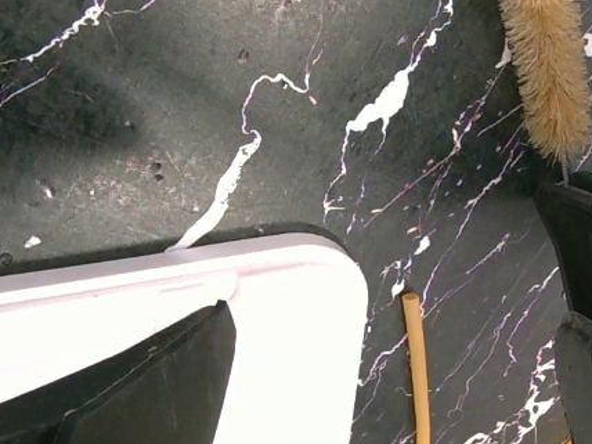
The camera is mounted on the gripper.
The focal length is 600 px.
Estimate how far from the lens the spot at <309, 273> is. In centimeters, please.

21.8 cm, roughly.

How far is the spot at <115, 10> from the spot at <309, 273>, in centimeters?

They're about 10.3 cm apart.

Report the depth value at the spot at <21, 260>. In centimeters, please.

19.0 cm or so.

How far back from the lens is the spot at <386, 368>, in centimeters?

That's 27.8 cm.

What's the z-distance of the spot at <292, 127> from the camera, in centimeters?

The spot at <292, 127> sits about 20.2 cm away.

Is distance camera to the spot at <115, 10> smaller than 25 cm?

yes

